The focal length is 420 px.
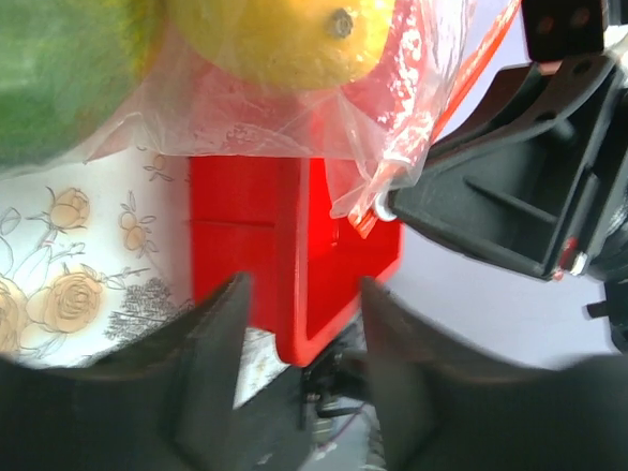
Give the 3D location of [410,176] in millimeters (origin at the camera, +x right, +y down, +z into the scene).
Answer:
(35, -21, 151)

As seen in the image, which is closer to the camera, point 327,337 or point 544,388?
point 544,388

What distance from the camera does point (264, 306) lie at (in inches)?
8.82

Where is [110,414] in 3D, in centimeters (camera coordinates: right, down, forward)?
(-2.4, 2.1, 4.8)

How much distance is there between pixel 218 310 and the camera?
105 mm

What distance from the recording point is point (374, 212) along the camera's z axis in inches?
6.40

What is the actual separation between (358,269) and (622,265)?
0.210m

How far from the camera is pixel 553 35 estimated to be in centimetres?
22.2

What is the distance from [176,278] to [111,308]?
0.153 ft

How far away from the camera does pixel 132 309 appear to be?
210mm

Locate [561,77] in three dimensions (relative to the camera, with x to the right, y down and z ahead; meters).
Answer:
(0.111, -0.071, 0.189)

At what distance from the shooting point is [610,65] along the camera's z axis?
0.179 m

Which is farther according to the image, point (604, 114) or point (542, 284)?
point (542, 284)

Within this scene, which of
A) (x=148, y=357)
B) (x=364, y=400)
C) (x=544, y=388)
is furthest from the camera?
(x=364, y=400)

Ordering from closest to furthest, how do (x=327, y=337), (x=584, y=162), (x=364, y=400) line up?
1. (x=584, y=162)
2. (x=327, y=337)
3. (x=364, y=400)

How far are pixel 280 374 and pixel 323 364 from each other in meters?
0.092

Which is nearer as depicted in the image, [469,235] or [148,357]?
[148,357]

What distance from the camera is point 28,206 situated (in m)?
0.156

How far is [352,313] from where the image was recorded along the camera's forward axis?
11.87 inches

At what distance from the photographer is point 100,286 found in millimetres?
190

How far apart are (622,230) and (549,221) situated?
0.222ft

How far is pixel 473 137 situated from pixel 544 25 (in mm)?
92

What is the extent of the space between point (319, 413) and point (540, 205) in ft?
1.234
